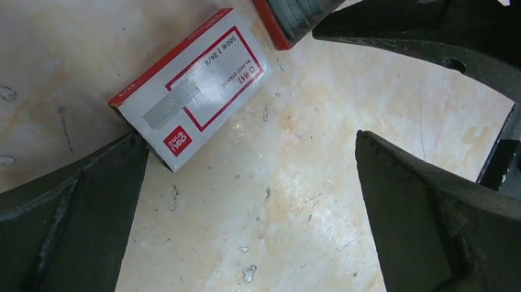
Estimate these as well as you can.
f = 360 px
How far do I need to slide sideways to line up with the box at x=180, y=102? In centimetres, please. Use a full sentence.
The left/right gap between the gripper fingers and the box at x=180, y=102 measures 3.0 centimetres to the left.
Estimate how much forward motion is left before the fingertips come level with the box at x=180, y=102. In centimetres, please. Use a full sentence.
Measured along the approach axis, the fingertips are short of the box at x=180, y=102 by 1.2 centimetres.
